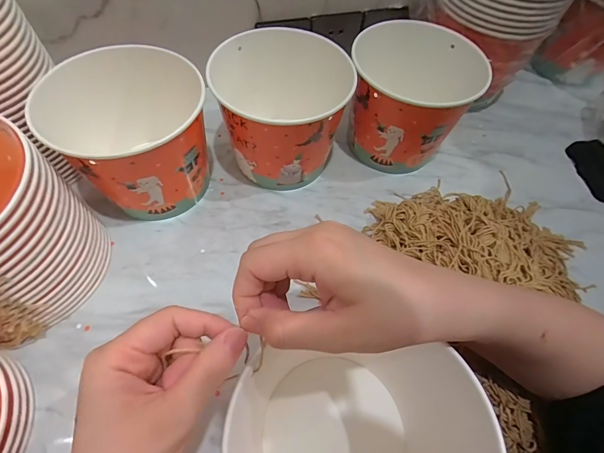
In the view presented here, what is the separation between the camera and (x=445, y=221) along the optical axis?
0.374m

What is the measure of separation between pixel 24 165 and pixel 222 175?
0.734ft

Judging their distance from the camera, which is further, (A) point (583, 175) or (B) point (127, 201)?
(A) point (583, 175)

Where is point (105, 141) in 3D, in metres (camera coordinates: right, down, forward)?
(-0.250, -0.108, 0.425)

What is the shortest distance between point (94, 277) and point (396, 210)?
1.146 feet

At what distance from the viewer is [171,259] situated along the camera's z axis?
38.8 cm

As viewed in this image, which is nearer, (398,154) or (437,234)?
(437,234)

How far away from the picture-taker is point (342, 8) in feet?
1.658

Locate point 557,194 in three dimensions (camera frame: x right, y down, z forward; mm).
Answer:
(366, -45, 478)

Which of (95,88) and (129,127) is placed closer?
(95,88)

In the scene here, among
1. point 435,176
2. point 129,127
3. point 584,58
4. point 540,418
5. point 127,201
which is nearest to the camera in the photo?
point 540,418

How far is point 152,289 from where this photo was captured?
368 millimetres

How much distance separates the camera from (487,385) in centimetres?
30.6

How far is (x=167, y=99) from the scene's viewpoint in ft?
1.430

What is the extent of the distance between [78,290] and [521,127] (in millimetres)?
679

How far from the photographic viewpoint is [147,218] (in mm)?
414

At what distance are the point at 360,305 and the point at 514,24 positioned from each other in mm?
465

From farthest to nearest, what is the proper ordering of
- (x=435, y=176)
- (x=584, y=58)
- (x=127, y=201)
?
(x=584, y=58), (x=435, y=176), (x=127, y=201)

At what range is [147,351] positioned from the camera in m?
0.190

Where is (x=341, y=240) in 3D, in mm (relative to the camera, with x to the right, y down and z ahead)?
(22, 8, 187)

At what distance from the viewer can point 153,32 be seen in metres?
0.445

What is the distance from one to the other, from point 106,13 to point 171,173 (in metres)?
0.248

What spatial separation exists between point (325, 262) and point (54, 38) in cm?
48.4
